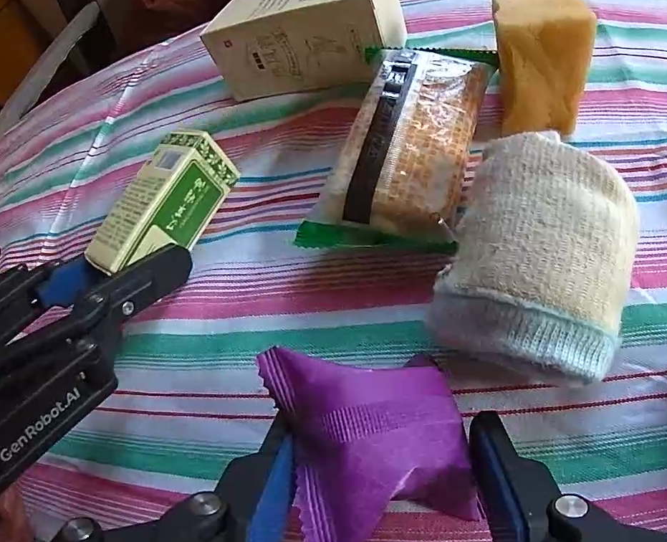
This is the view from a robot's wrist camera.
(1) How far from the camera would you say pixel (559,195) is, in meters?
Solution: Close to 0.110 meters.
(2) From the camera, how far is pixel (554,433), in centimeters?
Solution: The camera is 11.5 centimeters from pixel (554,433).
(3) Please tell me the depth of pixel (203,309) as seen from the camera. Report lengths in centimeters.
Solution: 18.0 centimeters, roughly.
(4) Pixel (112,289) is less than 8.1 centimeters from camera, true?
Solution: No.
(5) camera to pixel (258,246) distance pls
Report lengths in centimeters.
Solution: Around 18.8 centimeters.
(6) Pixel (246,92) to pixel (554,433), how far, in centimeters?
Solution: 23.1 centimeters or so.
